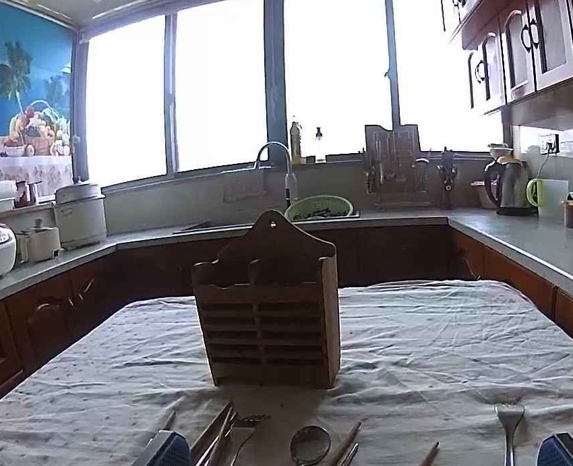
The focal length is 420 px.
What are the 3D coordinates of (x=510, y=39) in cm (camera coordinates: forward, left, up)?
(135.2, -82.4, 81.8)

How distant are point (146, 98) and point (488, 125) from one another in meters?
2.064

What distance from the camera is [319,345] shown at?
1.345 feet

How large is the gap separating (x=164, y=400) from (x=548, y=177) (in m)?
1.853

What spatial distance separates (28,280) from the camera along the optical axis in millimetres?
1210

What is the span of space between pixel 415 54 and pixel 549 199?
131.6 cm

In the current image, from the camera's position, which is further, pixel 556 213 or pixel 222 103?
pixel 222 103

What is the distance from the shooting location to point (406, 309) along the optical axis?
637mm

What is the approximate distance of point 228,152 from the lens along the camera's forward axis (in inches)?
96.11

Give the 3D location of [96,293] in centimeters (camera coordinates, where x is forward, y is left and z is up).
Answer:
(159.8, 80.0, -21.2)

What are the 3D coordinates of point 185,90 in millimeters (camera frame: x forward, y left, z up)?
(2442, 645, 896)

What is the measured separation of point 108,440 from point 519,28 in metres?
1.682

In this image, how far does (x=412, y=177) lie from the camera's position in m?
1.904

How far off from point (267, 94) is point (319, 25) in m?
0.518

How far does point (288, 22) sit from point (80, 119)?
1.450 m

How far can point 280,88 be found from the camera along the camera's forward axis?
2.330 meters

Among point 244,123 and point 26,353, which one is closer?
point 26,353

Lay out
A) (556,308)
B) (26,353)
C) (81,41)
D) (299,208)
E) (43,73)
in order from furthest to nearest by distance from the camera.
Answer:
(81,41) > (43,73) > (299,208) > (26,353) > (556,308)

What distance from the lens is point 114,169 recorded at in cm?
256.2

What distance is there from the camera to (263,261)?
0.438 metres

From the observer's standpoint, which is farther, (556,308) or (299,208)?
(299,208)

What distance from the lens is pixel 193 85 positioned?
2.432m

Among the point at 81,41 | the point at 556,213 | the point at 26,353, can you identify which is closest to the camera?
the point at 26,353
